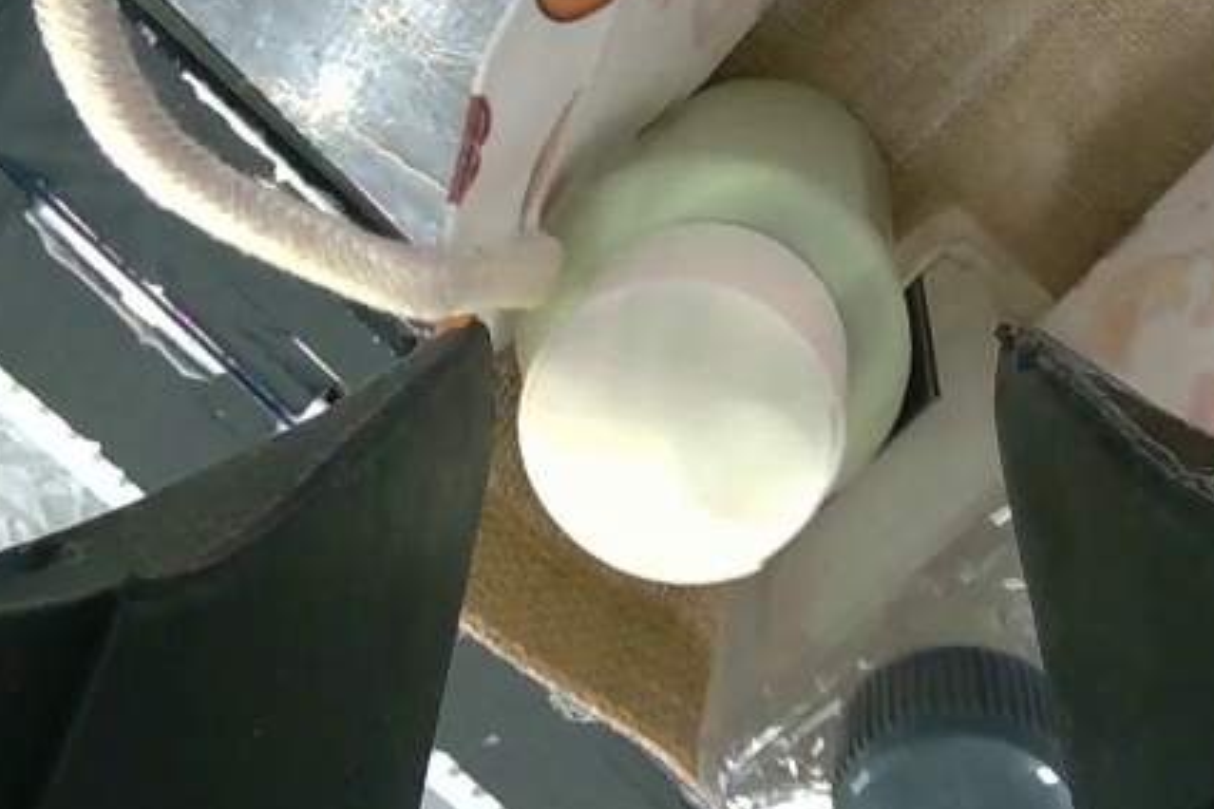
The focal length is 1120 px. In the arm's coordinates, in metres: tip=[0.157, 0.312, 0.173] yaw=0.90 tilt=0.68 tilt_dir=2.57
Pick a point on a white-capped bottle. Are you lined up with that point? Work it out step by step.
White-capped bottle: pixel (671, 465)
Going straight down, the gripper lands at: (745, 352)
Gap right in the picture ≈ -0.011 m
Gap up in the picture ≈ -0.017 m
Picture right, in the arm's axes = (cos(yaw), sin(yaw)) = (cos(0.90), sin(0.90)) = (0.622, 0.783)
Picture up, in the arm's axes = (-sin(yaw), cos(yaw)) = (-0.783, 0.622)
Move = gap right × picture right + gap up × picture up = -0.011 × (0.622, 0.783) + (-0.017) × (-0.783, 0.622) = (0.006, -0.019) m
Goal = tip + move = (0.157, 0.312) + (0.006, -0.019) = (0.163, 0.293) m
Length of the move = √(0.006² + (-0.019)²) = 0.01992 m
Lined up (within 0.02 m)? 0.01992 < 0.02, so yes
